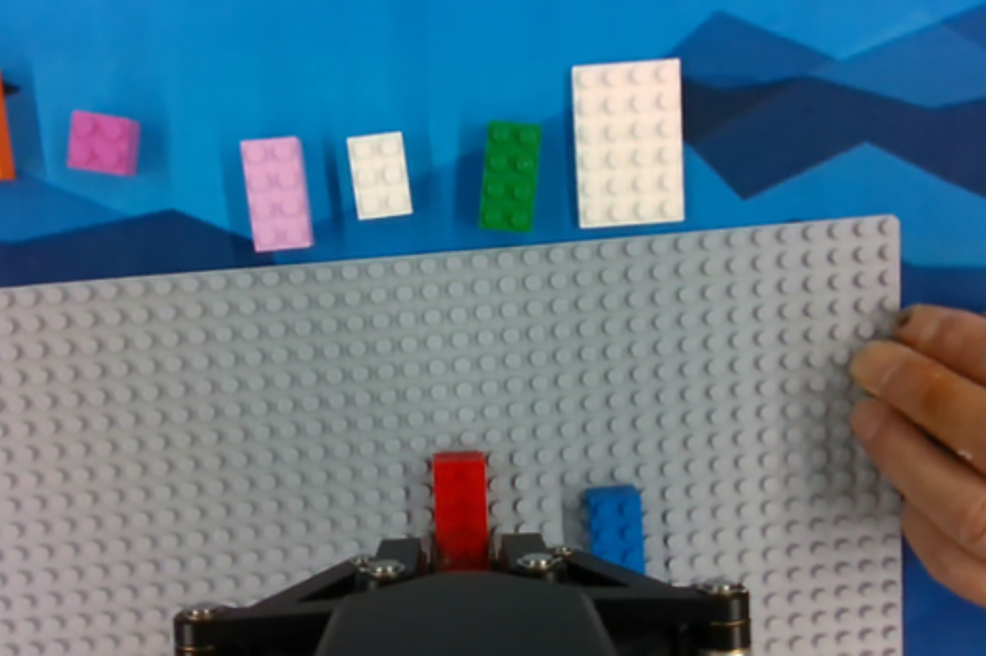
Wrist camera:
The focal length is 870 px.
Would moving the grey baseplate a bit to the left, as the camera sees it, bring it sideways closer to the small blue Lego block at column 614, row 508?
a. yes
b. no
b.
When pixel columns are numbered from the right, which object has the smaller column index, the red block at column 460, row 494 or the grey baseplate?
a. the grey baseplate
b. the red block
b.
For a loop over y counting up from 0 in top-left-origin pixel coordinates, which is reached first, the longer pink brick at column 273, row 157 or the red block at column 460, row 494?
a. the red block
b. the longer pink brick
b.
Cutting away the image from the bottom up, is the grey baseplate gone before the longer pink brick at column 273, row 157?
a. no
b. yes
b.
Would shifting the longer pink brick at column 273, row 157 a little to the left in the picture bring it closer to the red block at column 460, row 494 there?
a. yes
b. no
b.
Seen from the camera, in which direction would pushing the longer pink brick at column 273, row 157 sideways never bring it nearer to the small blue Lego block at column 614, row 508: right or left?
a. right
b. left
b.
